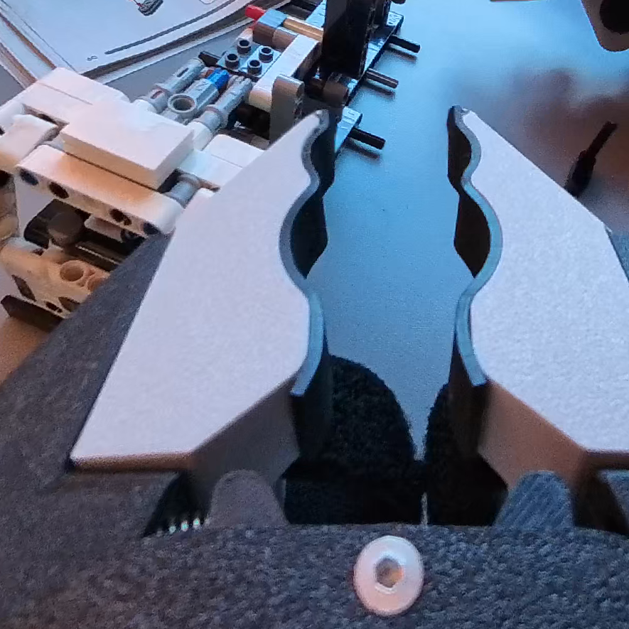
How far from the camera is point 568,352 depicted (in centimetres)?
7.4

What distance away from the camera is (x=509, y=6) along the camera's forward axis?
29.3 centimetres

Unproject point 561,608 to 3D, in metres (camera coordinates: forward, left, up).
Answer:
(0.052, -0.021, -0.024)

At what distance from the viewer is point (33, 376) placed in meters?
0.081

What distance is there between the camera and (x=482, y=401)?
0.241 feet

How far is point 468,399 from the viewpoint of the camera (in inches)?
3.00

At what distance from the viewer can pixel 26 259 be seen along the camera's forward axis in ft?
0.530

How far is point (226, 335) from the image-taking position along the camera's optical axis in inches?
3.24

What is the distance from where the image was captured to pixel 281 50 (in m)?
0.196

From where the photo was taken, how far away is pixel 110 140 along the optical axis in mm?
133
